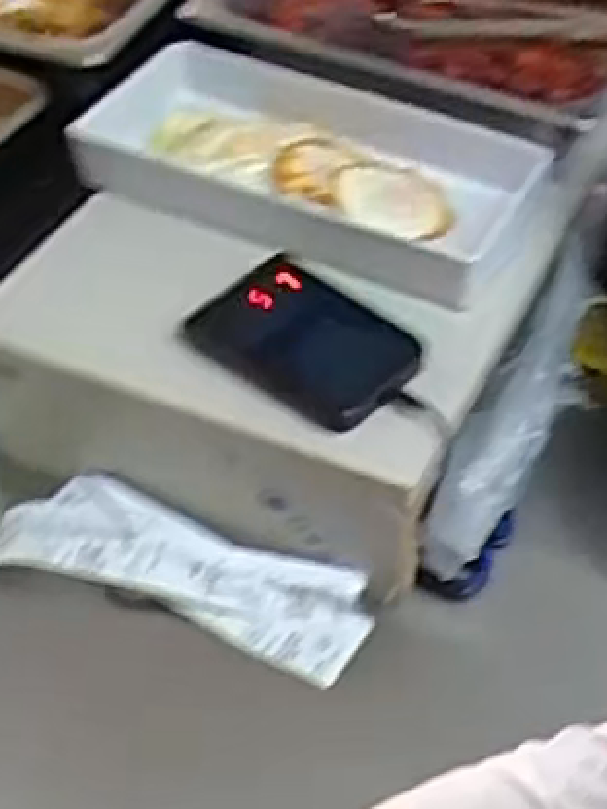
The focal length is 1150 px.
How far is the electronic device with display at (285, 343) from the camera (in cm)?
69.0
